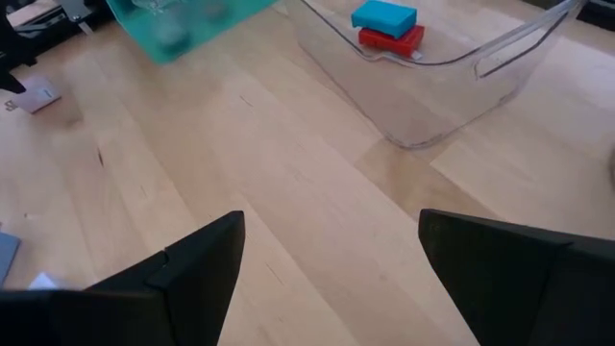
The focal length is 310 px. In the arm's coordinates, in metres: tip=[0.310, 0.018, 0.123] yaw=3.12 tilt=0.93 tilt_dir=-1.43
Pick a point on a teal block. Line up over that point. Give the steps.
Teal block: pixel (385, 15)
Going straight down, the gripper lands at: (359, 296)
Gap right in the picture: about 0.051 m
Gap up in the picture: about 0.268 m
Picture right, in the arm's axes = (cos(yaw), sin(yaw)) = (cos(3.12), sin(3.12)) = (-1.000, 0.022)
Picture up, in the arm's axes = (-sin(yaw), cos(yaw)) = (-0.022, -1.000)
Move = gap right * picture right + gap up * picture up = 0.051 * (-1.000, 0.022) + 0.268 * (-0.022, -1.000) = (-0.057, -0.267) m
Goal = tip + move = (0.310, 0.018) + (-0.057, -0.267) = (0.253, -0.249) m
Distance to move = sqrt((-0.057)^2 + (-0.267)^2) = 0.273 m
Lined up to begin with (within 0.02 m)? 0.273 >= 0.02, so no
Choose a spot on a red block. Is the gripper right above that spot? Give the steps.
Red block: pixel (391, 40)
Going straight down, the gripper lands at: (359, 296)
Gap right in the picture: about 0.056 m
Gap up in the picture: about 0.248 m
Picture right, in the arm's axes = (cos(yaw), sin(yaw)) = (cos(3.12), sin(3.12)) = (-1.000, 0.022)
Picture up, in the arm's axes = (-sin(yaw), cos(yaw)) = (-0.022, -1.000)
Move = gap right * picture right + gap up * picture up = 0.056 * (-1.000, 0.022) + 0.248 * (-0.022, -1.000) = (-0.061, -0.247) m
Goal = tip + move = (0.310, 0.018) + (-0.061, -0.247) = (0.249, -0.229) m
Distance to move = sqrt((-0.061)^2 + (-0.247)^2) = 0.254 m
Lined up (within 0.02 m)? 0.254 >= 0.02, so no
